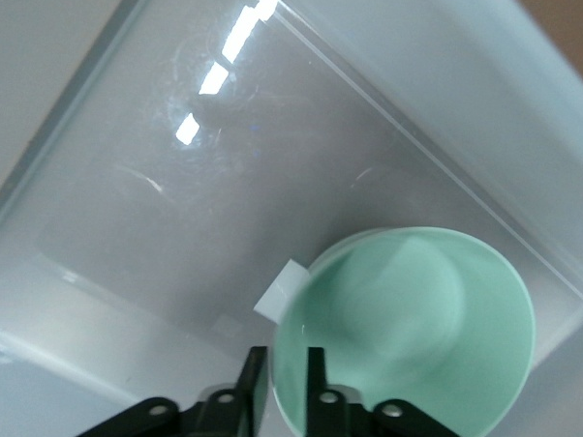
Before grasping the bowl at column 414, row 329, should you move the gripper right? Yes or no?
Yes.
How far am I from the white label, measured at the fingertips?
~0.051 m.
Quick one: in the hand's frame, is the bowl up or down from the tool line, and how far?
0.003 m up.
